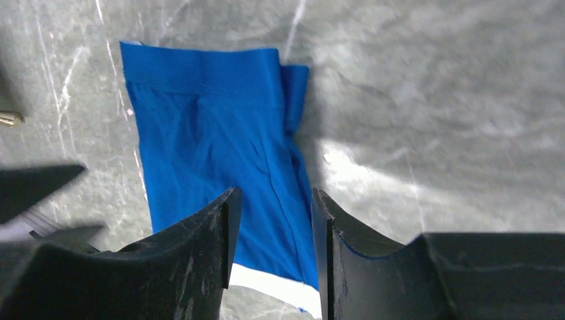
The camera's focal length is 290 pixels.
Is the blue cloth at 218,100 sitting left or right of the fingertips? Hmm, left.
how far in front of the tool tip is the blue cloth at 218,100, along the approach Something like 7.5 centimetres.
